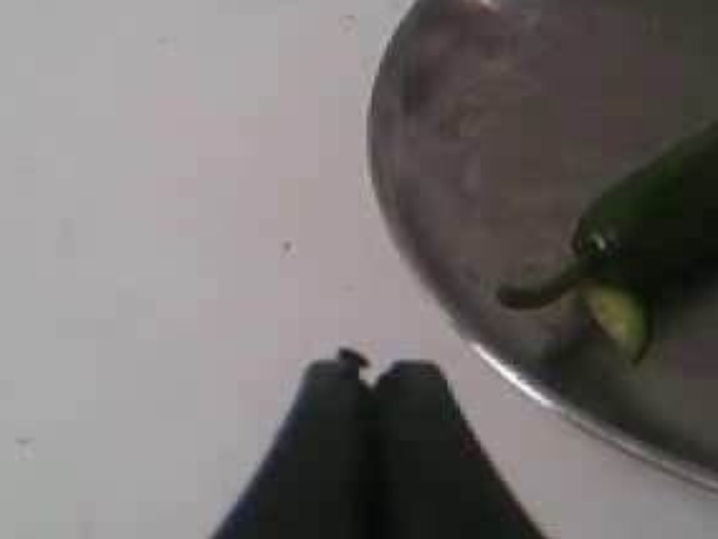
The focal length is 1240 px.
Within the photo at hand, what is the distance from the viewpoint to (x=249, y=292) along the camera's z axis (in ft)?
1.069

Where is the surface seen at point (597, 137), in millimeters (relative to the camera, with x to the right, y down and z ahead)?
(68, -37, 351)

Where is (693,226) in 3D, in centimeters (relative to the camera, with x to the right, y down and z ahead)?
(8.1, -1.1, 30.1)

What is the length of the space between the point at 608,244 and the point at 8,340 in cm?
15.2

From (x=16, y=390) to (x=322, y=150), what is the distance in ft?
0.364

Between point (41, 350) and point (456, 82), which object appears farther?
point (456, 82)

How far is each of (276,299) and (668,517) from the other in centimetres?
11.1

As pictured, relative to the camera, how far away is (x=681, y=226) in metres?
0.300

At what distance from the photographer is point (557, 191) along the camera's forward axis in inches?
13.28

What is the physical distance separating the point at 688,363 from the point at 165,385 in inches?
4.87

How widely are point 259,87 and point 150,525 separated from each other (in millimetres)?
159

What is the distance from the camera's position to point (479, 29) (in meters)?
0.386

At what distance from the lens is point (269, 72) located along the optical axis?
1.297 feet

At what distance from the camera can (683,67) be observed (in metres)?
0.369

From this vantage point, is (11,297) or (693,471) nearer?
(693,471)

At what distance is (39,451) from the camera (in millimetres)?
296

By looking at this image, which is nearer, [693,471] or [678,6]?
[693,471]

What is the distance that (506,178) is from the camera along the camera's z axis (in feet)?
1.123

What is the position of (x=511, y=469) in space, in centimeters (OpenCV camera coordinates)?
(3.3, 4.3, 27.9)

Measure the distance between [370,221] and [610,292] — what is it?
0.071m

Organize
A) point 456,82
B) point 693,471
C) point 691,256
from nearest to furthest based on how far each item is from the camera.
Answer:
point 693,471 → point 691,256 → point 456,82

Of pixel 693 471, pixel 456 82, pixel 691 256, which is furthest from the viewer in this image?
pixel 456 82

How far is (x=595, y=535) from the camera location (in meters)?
0.266
